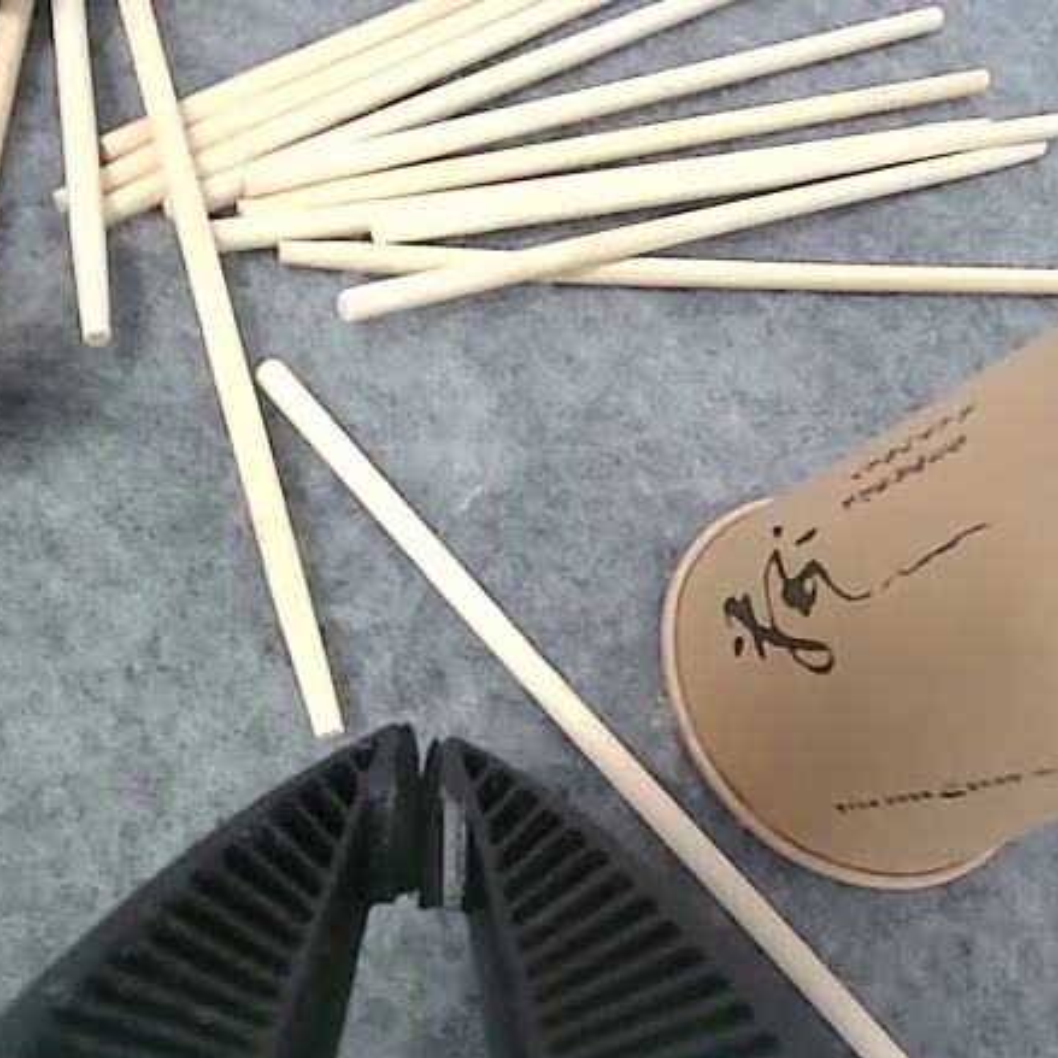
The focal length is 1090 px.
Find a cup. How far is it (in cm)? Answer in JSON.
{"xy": [967, 627], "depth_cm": 12.9}
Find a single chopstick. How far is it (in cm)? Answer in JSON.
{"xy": [533, 688], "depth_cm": 17.6}
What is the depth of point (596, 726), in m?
0.176
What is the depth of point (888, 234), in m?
0.233
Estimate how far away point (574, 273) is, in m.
0.204
